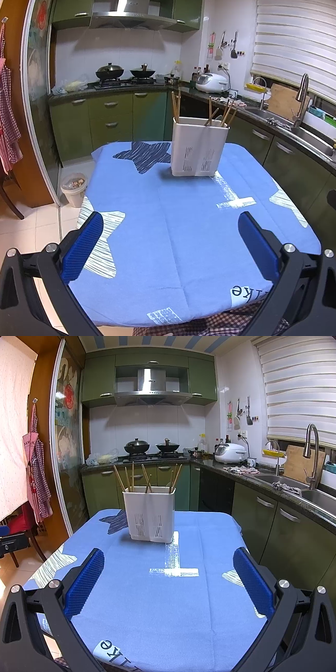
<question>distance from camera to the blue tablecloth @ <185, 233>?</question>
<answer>The image puts the blue tablecloth @ <185, 233> at a depth of 32 cm.</answer>
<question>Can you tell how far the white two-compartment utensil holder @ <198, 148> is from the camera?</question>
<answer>The white two-compartment utensil holder @ <198, 148> has a depth from the camera of 42 cm.</answer>
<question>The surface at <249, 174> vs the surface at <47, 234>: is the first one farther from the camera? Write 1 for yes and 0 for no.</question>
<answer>0</answer>
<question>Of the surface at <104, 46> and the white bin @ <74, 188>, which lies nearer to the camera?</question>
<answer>Between the surface at <104, 46> and the white bin @ <74, 188>, the one that comes first in depth is the white bin @ <74, 188>.</answer>
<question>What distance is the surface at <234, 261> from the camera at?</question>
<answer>The image puts the surface at <234, 261> at a depth of 26 cm.</answer>
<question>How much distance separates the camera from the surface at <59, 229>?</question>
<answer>In this image, the depth of the surface at <59, 229> is roughly 100 cm.</answer>
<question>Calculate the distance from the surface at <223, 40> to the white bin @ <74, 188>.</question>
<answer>The Euclidean distance from the surface at <223, 40> to the white bin @ <74, 188> measures 219 cm.</answer>
